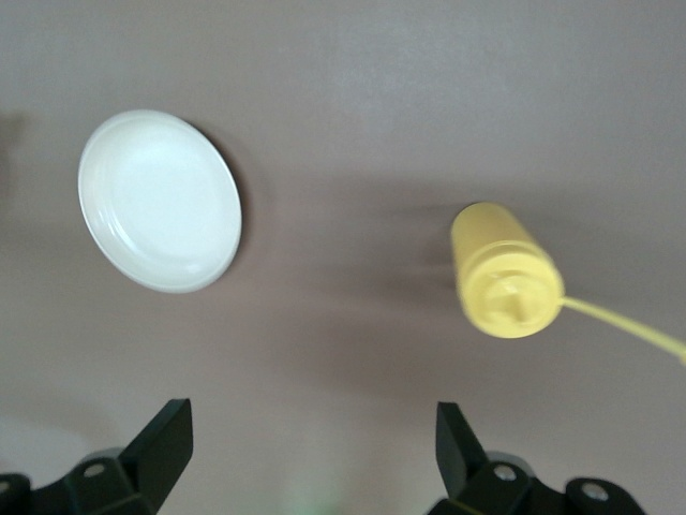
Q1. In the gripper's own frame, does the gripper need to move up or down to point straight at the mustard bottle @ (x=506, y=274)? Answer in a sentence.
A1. To aim directly at the mustard bottle @ (x=506, y=274), the end effector must shift, in its own frame, up.

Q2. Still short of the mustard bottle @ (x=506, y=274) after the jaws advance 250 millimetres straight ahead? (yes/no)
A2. no

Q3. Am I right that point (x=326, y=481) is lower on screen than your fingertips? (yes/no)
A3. Yes.

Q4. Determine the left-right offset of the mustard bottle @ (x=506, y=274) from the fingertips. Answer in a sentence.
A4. The horizontal offset in the image from the tool tip to the mustard bottle @ (x=506, y=274) is 114 millimetres right.

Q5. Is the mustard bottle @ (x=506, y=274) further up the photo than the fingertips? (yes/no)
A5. Yes.

